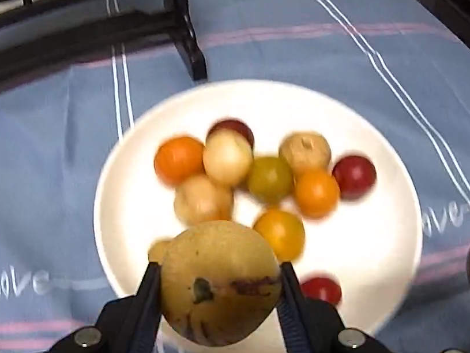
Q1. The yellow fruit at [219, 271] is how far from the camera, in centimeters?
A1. About 10.1 centimeters.

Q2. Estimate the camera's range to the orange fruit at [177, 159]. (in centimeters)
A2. About 26.7 centimeters.

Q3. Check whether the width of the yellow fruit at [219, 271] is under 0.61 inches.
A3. Nope.

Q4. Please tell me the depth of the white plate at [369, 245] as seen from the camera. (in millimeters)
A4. About 263 millimeters.

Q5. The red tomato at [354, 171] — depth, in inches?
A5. About 10.5 inches.

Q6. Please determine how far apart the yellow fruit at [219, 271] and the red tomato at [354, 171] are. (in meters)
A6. About 0.200 meters.

